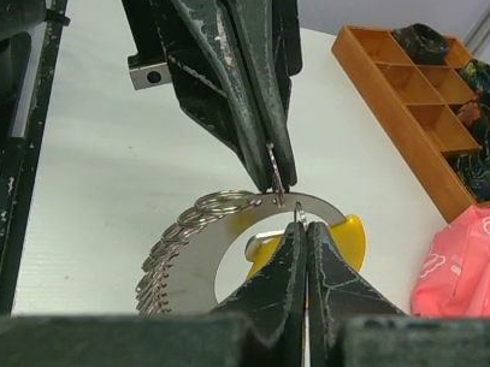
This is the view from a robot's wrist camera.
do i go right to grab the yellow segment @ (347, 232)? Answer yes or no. Yes
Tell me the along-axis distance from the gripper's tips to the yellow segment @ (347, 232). 19 mm.
